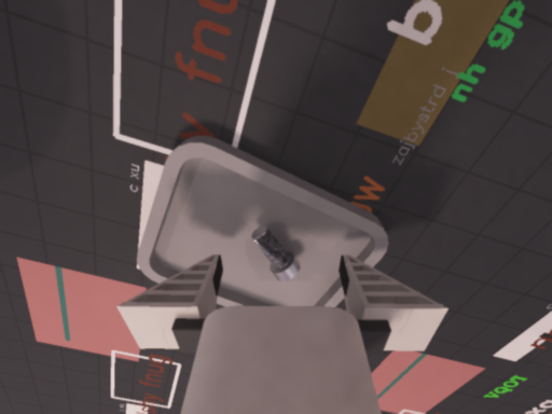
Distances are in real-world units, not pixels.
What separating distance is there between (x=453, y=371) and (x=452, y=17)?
0.962ft

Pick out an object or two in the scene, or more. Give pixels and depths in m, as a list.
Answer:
- bolt [276, 254]: 0.167 m
- tray [242, 207]: 0.167 m

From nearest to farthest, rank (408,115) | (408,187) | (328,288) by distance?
(408,115) < (408,187) < (328,288)

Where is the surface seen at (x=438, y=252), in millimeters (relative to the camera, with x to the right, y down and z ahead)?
(111, 31, 184)

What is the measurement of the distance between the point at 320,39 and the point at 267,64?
26 millimetres

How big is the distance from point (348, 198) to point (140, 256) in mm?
140

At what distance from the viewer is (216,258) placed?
0.157 m

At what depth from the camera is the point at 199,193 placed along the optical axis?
0.534 feet

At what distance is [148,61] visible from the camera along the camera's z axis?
0.426 feet

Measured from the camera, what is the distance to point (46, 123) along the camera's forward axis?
0.147 m

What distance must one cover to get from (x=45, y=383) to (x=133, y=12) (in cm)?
37.9

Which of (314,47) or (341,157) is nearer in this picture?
(314,47)

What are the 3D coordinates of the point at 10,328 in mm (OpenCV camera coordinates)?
(-242, 110, 244)

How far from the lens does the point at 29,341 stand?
0.254m

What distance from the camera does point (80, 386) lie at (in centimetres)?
29.5

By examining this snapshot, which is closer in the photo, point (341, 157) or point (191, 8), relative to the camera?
point (191, 8)

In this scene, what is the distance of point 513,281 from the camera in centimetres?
19.6

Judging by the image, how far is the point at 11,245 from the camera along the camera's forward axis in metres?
0.193
